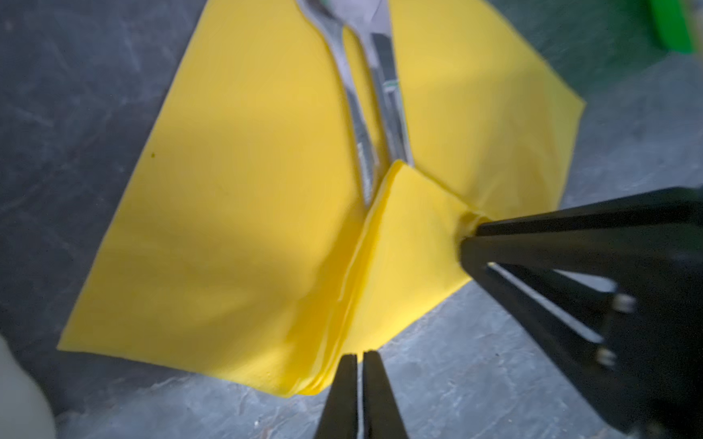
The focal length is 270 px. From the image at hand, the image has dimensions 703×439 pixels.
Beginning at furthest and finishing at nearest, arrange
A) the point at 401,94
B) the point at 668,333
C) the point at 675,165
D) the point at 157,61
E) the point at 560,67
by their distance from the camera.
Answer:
the point at 675,165 → the point at 560,67 → the point at 401,94 → the point at 157,61 → the point at 668,333

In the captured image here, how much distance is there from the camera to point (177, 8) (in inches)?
3.89

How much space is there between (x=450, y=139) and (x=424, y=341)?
0.102m

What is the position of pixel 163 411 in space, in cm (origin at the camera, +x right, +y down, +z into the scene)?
(-7.6, 7.3, 11.2)

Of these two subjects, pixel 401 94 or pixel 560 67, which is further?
pixel 560 67

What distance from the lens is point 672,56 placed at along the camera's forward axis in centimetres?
19.7

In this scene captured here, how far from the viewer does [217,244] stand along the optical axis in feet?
0.362

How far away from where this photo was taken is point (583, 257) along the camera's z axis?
90 millimetres

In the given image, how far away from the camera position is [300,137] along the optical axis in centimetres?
11.5

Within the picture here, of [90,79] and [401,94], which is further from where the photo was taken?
[401,94]

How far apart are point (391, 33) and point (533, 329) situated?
0.445ft

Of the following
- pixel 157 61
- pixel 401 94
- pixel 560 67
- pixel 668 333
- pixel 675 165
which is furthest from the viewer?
pixel 675 165

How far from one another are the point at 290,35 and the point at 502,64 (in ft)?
0.372

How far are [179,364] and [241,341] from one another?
24 mm

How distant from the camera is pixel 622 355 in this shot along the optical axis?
8.7 cm

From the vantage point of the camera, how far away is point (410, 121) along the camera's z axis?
5.16 inches

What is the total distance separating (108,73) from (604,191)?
28.0 cm

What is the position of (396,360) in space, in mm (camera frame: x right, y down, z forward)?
(24, 70, 145)

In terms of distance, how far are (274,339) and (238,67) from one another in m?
0.107

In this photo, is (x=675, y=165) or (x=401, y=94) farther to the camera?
(x=675, y=165)

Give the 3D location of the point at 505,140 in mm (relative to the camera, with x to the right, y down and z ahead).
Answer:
(87, -42, 151)

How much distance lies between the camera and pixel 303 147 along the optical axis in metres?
0.116

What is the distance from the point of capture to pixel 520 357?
0.177 metres
